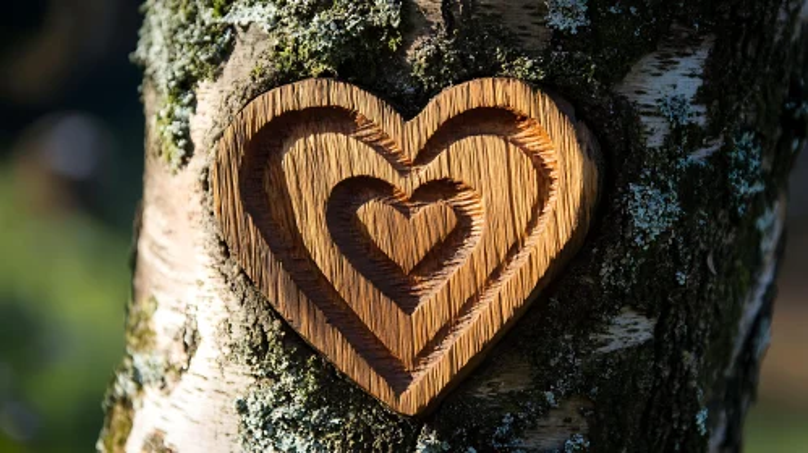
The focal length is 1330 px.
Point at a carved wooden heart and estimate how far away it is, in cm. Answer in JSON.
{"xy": [404, 222], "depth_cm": 55.9}
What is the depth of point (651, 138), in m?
0.566
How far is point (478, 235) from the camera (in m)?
0.554
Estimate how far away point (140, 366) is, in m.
0.628
